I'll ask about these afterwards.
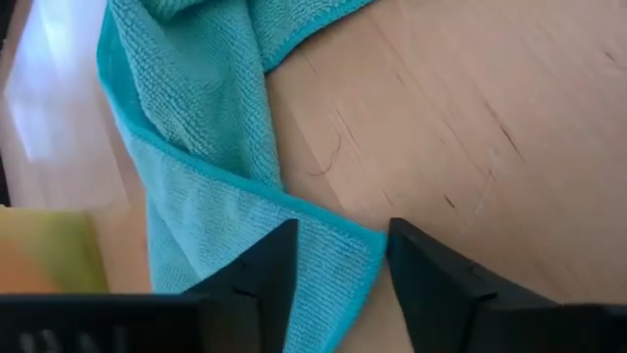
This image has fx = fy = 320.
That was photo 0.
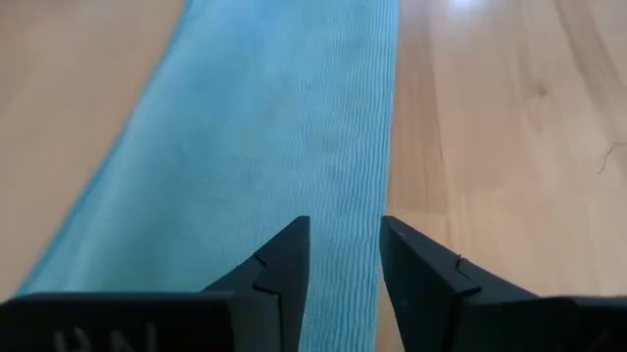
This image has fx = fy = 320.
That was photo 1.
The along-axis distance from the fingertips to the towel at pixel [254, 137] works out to 0.067 m.
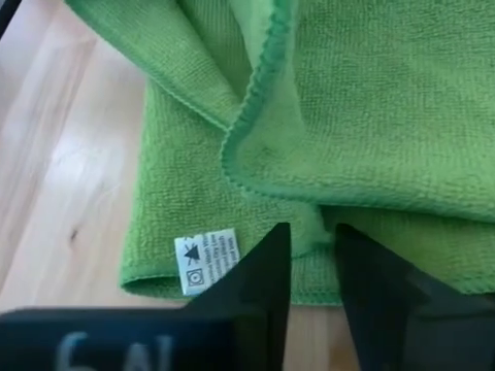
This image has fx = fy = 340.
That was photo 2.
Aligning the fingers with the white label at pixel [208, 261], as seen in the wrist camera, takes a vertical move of 0.008 m down.
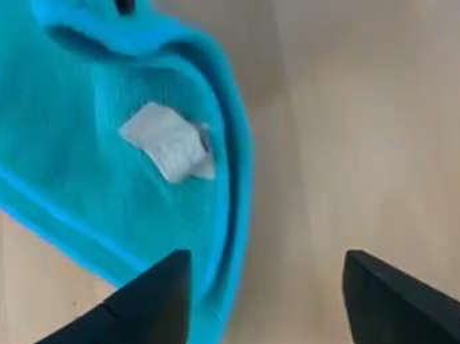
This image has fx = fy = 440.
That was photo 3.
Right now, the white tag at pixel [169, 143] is 0.069 m from the gripper tips.
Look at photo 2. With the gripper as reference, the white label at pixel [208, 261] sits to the left.
